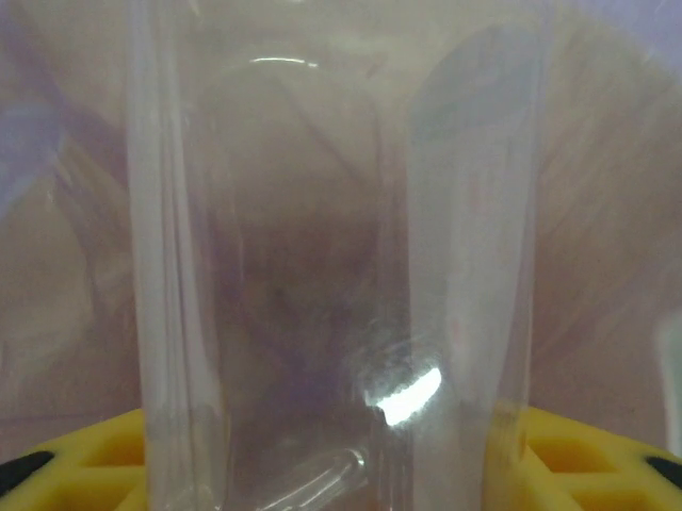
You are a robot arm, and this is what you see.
**depth from camera for pixel (588, 444)**
6.4 cm

**From the camera, how far is pixel (661, 50)?**
12.6 cm

**the depth at pixel (20, 130)?**
14.1 cm

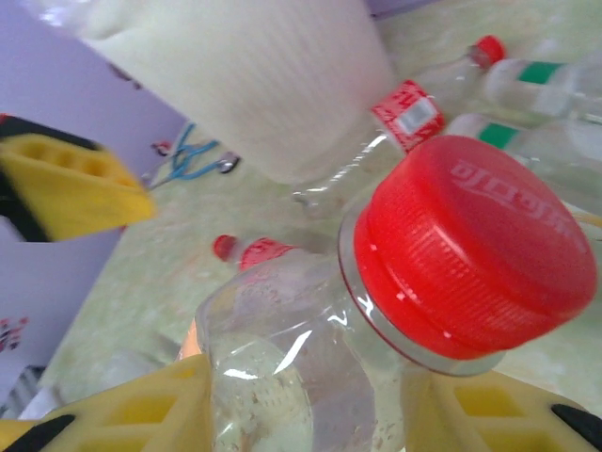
**depth from camera for pixel (56, 313)**
69.4 cm

**From the camera, how far is pixel (451, 366)?**
7.1 cm

**the depth at pixel (400, 147)?**
35.5 cm

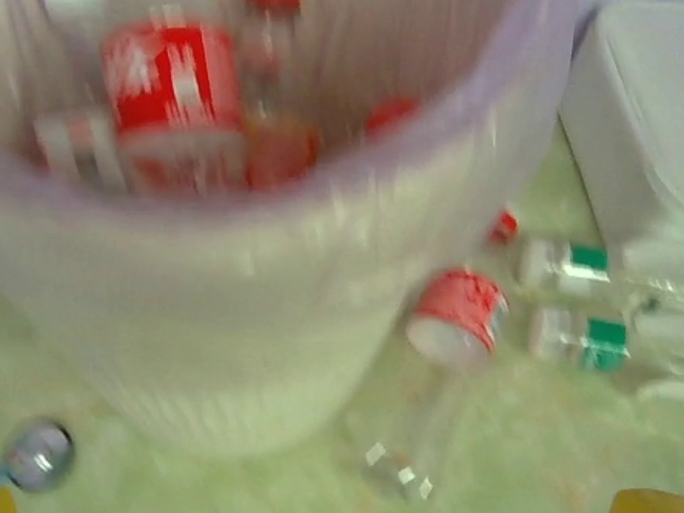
**depth from camera for pixel (482, 159)**
18.4 cm

**From the camera, how far is pixel (395, 282)?**
17.9 cm

**the depth at pixel (282, 236)?**
15.5 cm

